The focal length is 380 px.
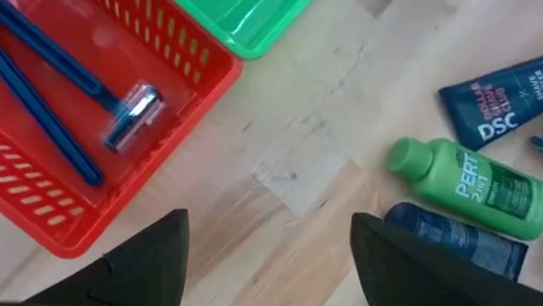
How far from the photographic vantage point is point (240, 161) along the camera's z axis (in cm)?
22.3

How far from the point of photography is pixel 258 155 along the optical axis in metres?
0.226

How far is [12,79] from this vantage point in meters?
0.183

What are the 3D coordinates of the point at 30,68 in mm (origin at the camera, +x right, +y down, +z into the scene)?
(-132, -46, 195)

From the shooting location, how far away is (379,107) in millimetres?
249

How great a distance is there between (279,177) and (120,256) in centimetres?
15.9

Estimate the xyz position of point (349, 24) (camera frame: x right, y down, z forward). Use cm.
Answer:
(4.9, -8.3, 25.0)

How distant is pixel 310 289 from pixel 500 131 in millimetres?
160

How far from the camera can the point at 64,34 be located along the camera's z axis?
202 millimetres

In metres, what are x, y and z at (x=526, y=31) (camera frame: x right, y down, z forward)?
(0.180, -0.086, 0.285)

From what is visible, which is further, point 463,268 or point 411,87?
point 411,87

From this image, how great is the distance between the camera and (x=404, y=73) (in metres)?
0.256

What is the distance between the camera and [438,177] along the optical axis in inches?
8.91

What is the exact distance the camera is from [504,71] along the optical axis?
0.259m

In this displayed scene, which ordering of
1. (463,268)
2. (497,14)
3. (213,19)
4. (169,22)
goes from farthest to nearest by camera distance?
(497,14) > (213,19) > (169,22) > (463,268)

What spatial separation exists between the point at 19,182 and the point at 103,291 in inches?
5.29

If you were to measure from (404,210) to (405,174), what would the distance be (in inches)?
0.85

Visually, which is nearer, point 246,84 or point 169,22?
point 169,22

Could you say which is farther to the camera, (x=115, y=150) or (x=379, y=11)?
(x=379, y=11)

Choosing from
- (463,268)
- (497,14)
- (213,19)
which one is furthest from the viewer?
(497,14)

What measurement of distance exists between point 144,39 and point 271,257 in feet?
0.475

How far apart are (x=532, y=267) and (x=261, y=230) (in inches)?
7.37

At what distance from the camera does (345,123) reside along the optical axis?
242 millimetres
